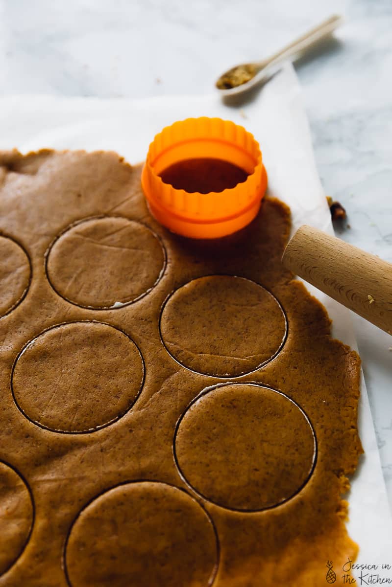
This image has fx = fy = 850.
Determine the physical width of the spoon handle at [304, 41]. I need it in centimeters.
1.0 centimeters

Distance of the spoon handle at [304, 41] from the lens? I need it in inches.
22.7 inches

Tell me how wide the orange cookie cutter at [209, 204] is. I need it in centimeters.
7.1 centimeters

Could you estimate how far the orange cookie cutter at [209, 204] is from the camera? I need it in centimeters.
46.9 centimeters

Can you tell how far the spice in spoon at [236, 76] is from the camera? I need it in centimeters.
55.8 centimeters

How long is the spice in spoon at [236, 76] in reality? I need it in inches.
1.1 inches

